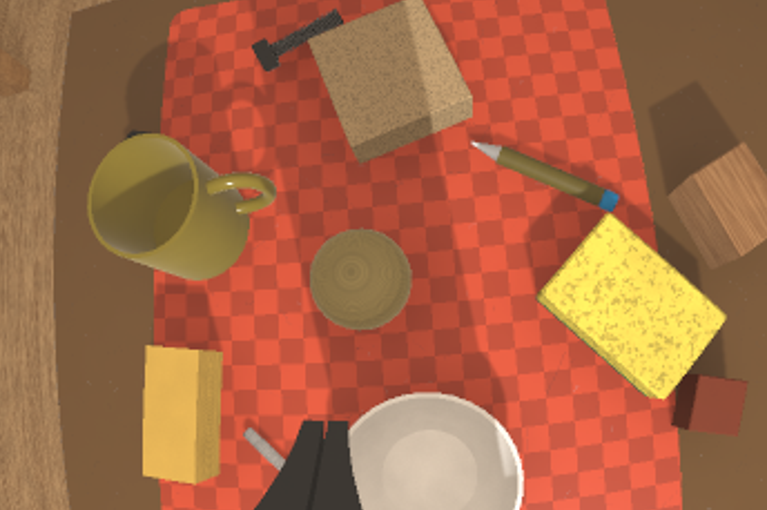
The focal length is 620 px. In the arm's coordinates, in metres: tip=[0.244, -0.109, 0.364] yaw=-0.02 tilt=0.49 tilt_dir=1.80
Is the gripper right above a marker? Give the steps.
Marker: at (551, 177)
Where the gripper would land: (431, 380)
Error right in the picture ≈ 0.087 m
Error up in the picture ≈ 0.138 m
Picture right, in the arm's axes = (cos(yaw), sin(yaw)) = (cos(-0.02), sin(-0.02)) = (1.000, -0.020)
Picture up, in the arm's axes = (-sin(yaw), cos(yaw)) = (0.020, 1.000)
Move = error right × picture right + error up × picture up = 0.087 × (1.000, -0.020) + 0.138 × (0.020, 1.000) = (0.090, 0.136) m
Target = tip + move = (0.244, -0.109) + (0.090, 0.136) = (0.334, 0.027) m
Distance to move = √(0.090² + 0.136²) = 0.163 m
Lined up (within 0.02 m)? 0.163 ≥ 0.02, so no
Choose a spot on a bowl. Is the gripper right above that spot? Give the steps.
Bowl: at (435, 482)
Where the gripper would land: (431, 380)
Error right in the picture ≈ 0.003 m
Error up in the picture ≈ -0.071 m
Picture right, in the arm's axes = (cos(yaw), sin(yaw)) = (cos(-0.02), sin(-0.02)) = (1.000, -0.020)
Picture up, in the arm's axes = (-sin(yaw), cos(yaw)) = (0.020, 1.000)
Move = error right × picture right + error up × picture up = 0.003 × (1.000, -0.020) + (-0.071) × (0.020, 1.000) = (0.002, -0.071) m
Target = tip + move = (0.244, -0.109) + (0.002, -0.071) = (0.246, -0.180) m
Distance to move = √(0.002² + (-0.071)²) = 0.071 m
Lined up (within 0.02 m)? 0.071 ≥ 0.02, so no
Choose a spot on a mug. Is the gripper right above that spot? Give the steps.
Mug: at (159, 201)
Where the gripper would land: (431, 380)
Error right in the picture ≈ -0.210 m
Error up in the picture ≈ 0.131 m
Picture right, in the arm's axes = (cos(yaw), sin(yaw)) = (cos(-0.02), sin(-0.02)) = (1.000, -0.020)
Picture up, in the arm's axes = (-sin(yaw), cos(yaw)) = (0.020, 1.000)
Move = error right × picture right + error up × picture up = -0.210 × (1.000, -0.020) + 0.131 × (0.020, 1.000) = (-0.207, 0.135) m
Target = tip + move = (0.244, -0.109) + (-0.207, 0.135) = (0.037, 0.026) m
Distance to move = √((-0.207)² + 0.135²) = 0.247 m
Lined up (within 0.02 m)? 0.247 ≥ 0.02, so no
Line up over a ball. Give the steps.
Ball: at (360, 279)
Where the gripper would land: (431, 380)
Error right in the picture ≈ -0.038 m
Error up in the picture ≈ 0.062 m
Picture right, in the arm's axes = (cos(yaw), sin(yaw)) = (cos(-0.02), sin(-0.02)) = (1.000, -0.020)
Picture up, in the arm's axes = (-sin(yaw), cos(yaw)) = (0.020, 1.000)
Move = error right × picture right + error up × picture up = -0.038 × (1.000, -0.020) + 0.062 × (0.020, 1.000) = (-0.037, 0.063) m
Target = tip + move = (0.244, -0.109) + (-0.037, 0.063) = (0.207, -0.046) m
Distance to move = √((-0.037)² + 0.063²) = 0.073 m
Lined up to begin with (within 0.02 m)? 0.073 ≥ 0.02, so no
